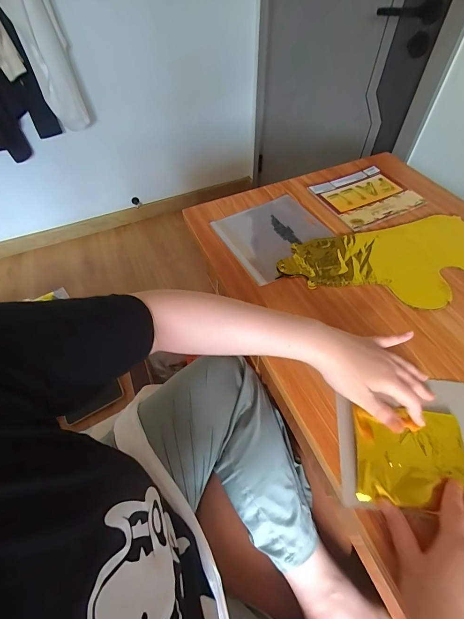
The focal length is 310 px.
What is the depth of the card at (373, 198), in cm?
67.1
